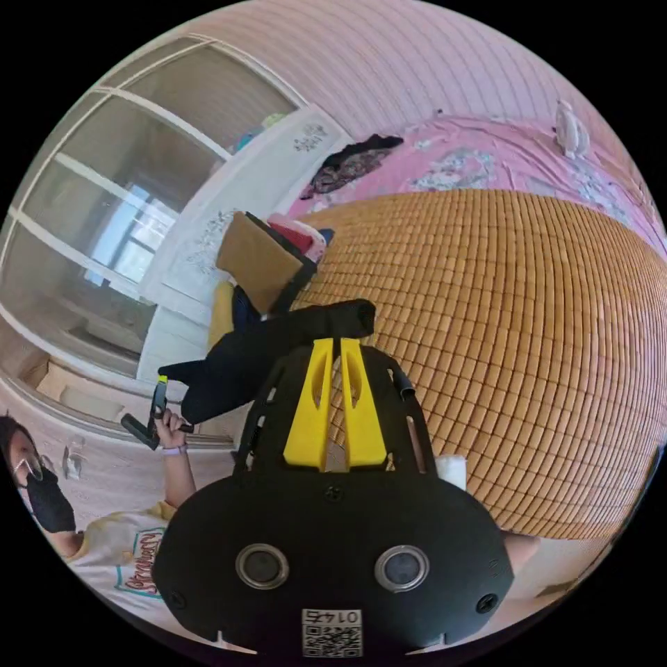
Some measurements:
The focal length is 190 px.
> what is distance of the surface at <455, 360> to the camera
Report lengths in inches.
About 10.9 inches
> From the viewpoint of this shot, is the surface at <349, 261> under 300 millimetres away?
No
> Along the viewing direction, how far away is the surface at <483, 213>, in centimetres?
About 32.9 centimetres
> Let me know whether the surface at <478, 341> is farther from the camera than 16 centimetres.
Yes
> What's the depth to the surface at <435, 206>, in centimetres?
About 42.2 centimetres
